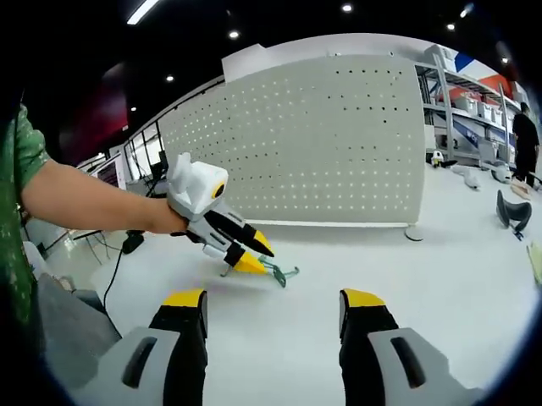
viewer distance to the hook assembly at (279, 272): 0.287 m.
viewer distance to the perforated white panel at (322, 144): 0.330 m.
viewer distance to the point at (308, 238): 0.375 m.
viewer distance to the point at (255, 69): 2.142 m.
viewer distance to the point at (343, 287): 0.240 m.
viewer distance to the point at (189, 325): 0.063 m.
